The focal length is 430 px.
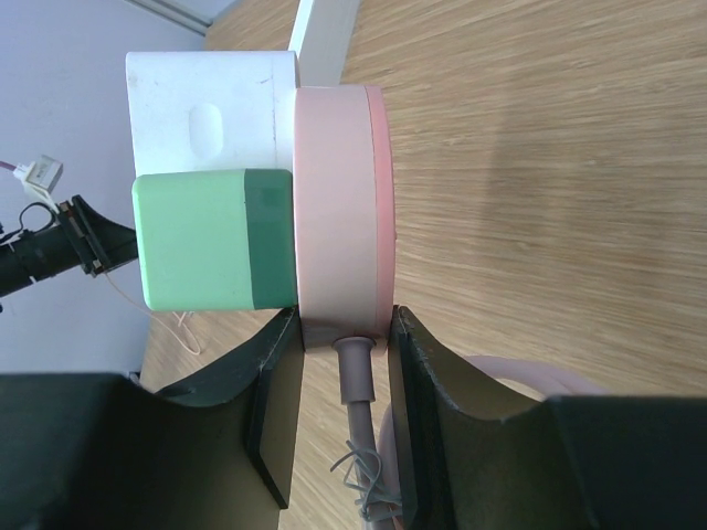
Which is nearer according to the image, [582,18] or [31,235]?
[582,18]

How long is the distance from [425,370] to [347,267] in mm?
44

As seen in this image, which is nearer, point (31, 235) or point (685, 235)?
point (685, 235)

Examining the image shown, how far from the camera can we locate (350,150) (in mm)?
121

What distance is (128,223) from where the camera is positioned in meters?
0.840

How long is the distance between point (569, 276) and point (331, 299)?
0.164 metres

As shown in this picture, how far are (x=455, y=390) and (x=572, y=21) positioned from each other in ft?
0.875

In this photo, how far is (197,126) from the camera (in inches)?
5.52

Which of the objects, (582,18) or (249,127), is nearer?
(249,127)

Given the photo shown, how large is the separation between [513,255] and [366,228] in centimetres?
16.8

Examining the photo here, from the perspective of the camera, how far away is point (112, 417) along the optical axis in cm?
3.6

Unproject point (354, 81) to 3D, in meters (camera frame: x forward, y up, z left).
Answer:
(0.415, 0.177, 0.001)

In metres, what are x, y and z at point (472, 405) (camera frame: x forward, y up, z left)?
(0.064, -0.021, -0.018)

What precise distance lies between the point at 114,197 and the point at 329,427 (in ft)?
2.229

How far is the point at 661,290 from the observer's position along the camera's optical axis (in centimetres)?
19.9

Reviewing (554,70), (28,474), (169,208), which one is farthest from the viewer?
(554,70)

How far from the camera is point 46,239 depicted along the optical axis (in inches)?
20.47

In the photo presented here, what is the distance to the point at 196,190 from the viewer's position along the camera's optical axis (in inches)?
4.67

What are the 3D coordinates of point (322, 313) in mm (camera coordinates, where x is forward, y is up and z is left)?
(125, -14, 10)

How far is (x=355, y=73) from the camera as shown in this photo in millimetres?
415

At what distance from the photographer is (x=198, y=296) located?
4.85 inches

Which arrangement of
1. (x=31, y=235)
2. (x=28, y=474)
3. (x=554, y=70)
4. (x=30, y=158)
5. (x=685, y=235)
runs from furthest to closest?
(x=30, y=158) → (x=31, y=235) → (x=554, y=70) → (x=685, y=235) → (x=28, y=474)

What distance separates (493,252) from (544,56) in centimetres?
12.3
